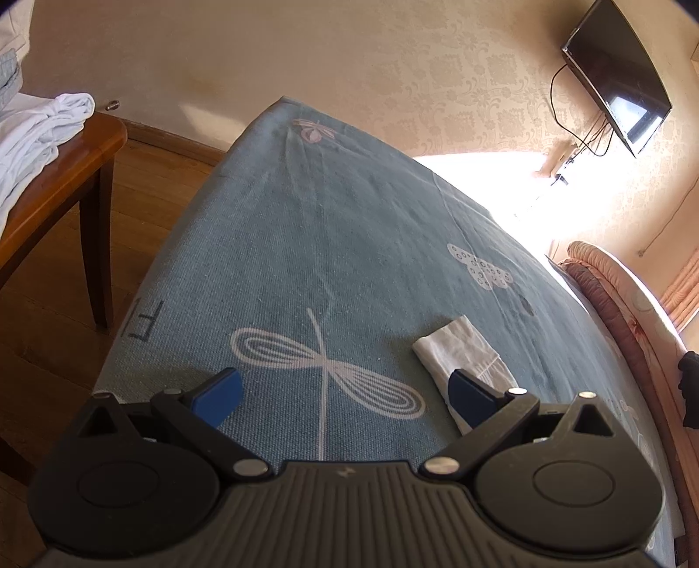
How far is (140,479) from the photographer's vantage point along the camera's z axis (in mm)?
48

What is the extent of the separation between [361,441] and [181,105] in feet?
4.187

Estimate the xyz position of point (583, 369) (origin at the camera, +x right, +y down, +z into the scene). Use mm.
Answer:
(353, 111, 381)

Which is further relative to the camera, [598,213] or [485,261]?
[598,213]

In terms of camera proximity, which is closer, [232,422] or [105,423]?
[105,423]

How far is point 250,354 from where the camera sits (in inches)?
6.50

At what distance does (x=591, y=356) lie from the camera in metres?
0.444

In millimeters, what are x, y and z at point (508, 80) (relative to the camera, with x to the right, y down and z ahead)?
(633, -833, 947)

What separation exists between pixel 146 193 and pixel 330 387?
1.029m

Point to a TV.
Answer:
[616, 74]

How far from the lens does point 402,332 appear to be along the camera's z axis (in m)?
0.238

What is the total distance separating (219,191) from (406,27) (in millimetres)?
1061

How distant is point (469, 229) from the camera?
49.3cm

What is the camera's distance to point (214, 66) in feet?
2.855

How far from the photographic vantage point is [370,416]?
17.3 cm

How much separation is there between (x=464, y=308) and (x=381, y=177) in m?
0.235

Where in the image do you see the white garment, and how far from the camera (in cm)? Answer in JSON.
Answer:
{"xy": [459, 350], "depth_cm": 24.4}

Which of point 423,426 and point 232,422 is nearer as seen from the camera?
point 232,422

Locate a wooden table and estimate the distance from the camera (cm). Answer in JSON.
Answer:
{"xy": [92, 144], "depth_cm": 25.4}

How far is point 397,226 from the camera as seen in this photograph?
0.364 meters
